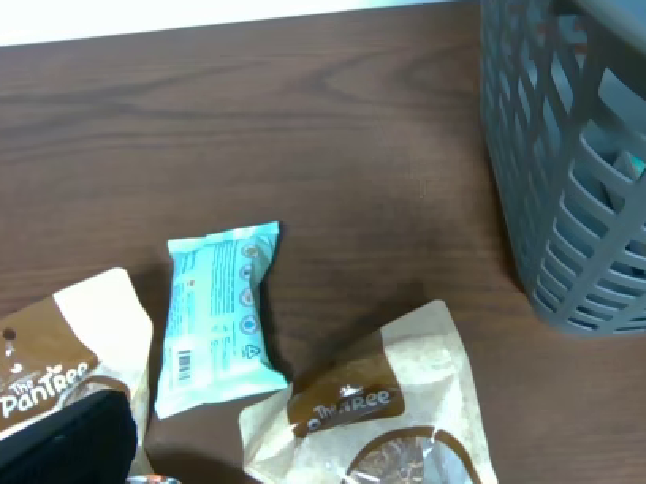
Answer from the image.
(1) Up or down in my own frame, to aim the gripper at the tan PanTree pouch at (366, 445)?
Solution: down
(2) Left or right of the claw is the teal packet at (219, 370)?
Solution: left
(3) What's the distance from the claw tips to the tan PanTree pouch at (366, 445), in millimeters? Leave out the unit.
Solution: 206
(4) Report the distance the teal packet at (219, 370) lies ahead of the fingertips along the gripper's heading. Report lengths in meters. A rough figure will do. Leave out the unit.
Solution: 0.19
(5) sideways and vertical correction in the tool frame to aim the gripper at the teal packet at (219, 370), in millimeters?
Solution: 99 left, then 146 down
